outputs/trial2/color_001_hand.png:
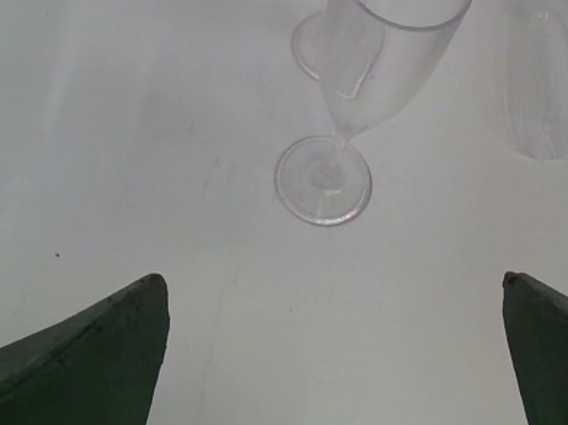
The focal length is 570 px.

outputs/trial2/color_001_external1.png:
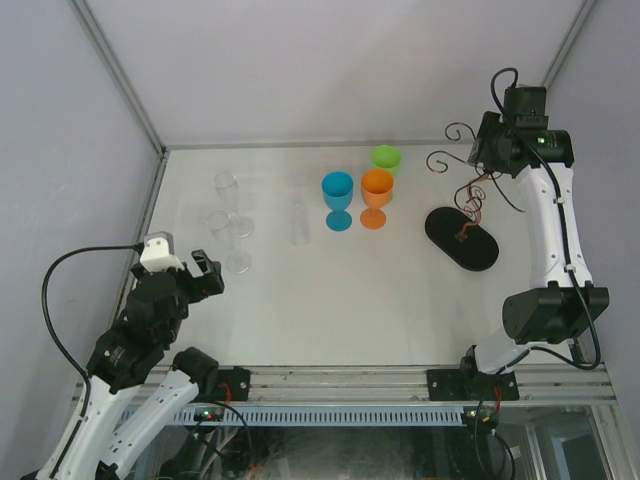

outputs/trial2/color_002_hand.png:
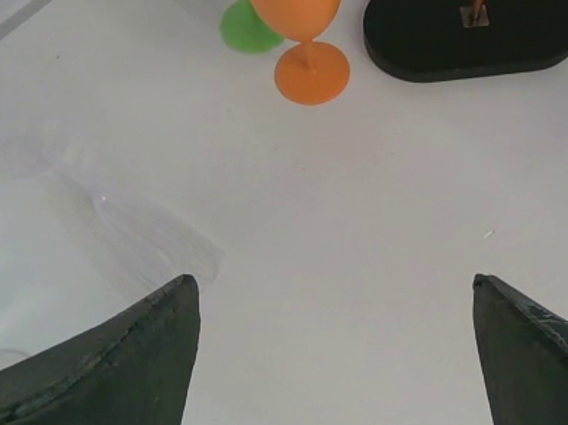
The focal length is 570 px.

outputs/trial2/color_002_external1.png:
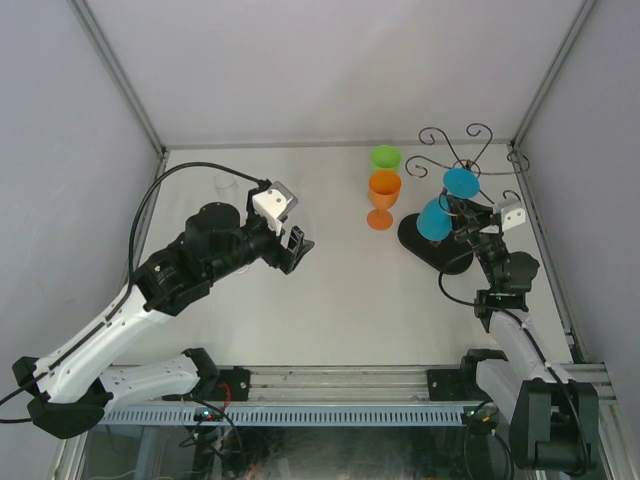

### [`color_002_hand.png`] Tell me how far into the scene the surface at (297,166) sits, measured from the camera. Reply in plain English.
Its depth is about 527 mm.

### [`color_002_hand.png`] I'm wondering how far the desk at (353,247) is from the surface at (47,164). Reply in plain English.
310 mm or so.

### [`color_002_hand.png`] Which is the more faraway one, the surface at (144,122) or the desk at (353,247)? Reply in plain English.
The surface at (144,122).

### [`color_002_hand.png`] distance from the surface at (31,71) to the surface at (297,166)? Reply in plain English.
Just about 310 mm.

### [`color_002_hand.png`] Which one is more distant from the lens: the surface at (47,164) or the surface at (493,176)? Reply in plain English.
The surface at (47,164), I'd say.

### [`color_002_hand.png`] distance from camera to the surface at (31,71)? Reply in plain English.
I'd say 621 mm.

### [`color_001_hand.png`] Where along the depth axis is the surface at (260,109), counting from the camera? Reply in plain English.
It's about 425 mm away.

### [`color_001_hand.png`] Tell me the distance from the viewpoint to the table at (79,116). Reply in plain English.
The camera is 411 mm from the table at (79,116).

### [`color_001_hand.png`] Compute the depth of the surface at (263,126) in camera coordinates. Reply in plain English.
Somewhere near 421 mm.

